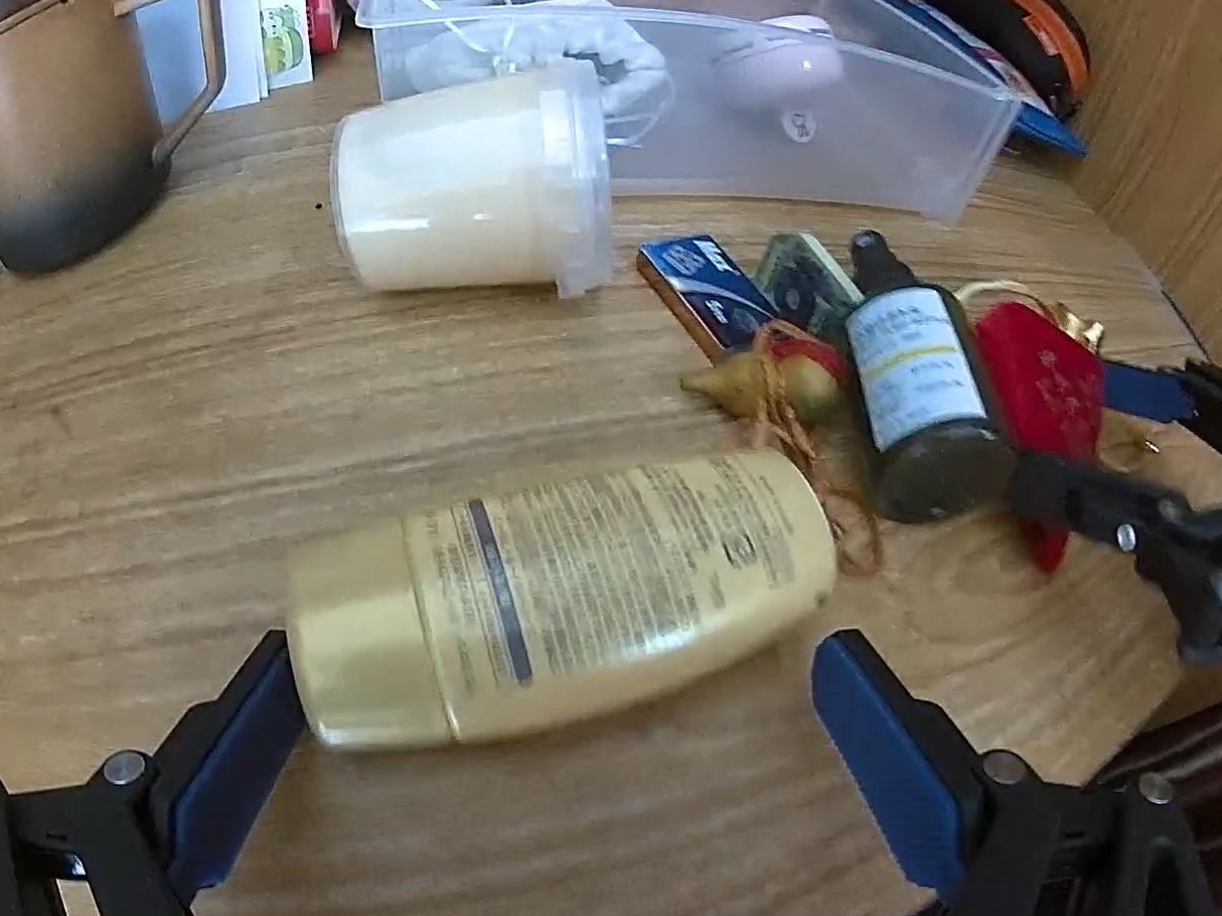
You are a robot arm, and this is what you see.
[request] Estimate the tan lotion bottle at pixel (546,605)'s real width, not how big it looks in the image.
[reply] 4.3 centimetres
[request] Check which of the tan lotion bottle at pixel (546,605) and the dark pump bottle at pixel (937,455) is farther from the camera.
[reply] The dark pump bottle
[request] How far apart are the dark pump bottle at pixel (937,455) and the brown mug at pixel (88,155) in real space, point to point?
[reply] 26.9 centimetres
